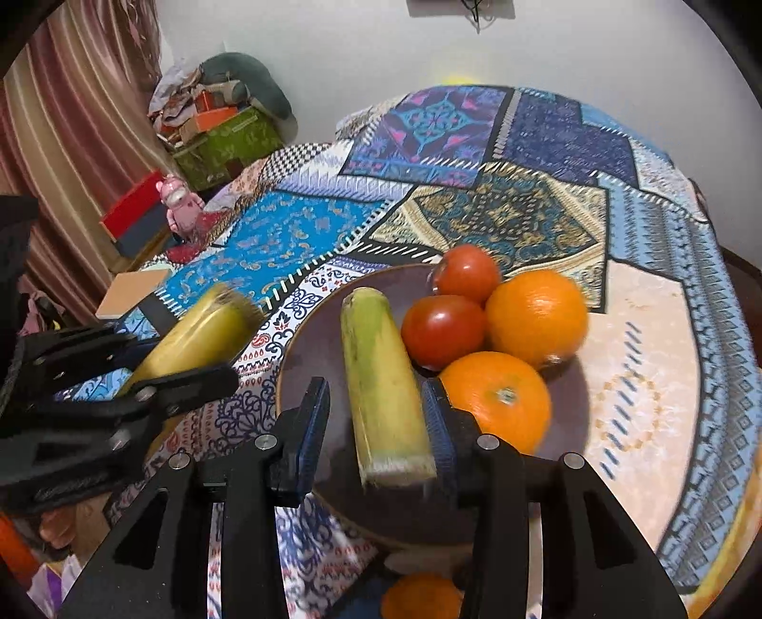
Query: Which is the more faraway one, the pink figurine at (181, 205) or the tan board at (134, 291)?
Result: the pink figurine
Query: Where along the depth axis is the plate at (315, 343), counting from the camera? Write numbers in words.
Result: nineteen centimetres
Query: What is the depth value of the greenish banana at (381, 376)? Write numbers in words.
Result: fourteen centimetres
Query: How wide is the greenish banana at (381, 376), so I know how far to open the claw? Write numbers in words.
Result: four centimetres
